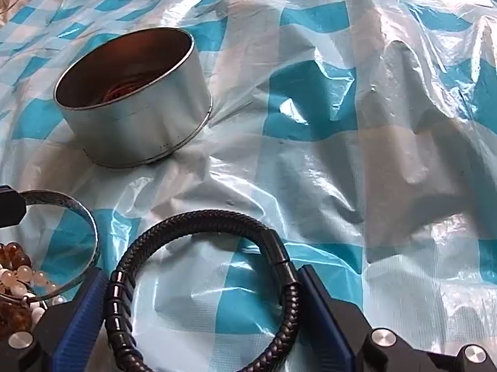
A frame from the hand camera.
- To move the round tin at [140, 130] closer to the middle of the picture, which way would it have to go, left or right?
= right
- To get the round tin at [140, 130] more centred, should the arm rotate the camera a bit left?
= yes
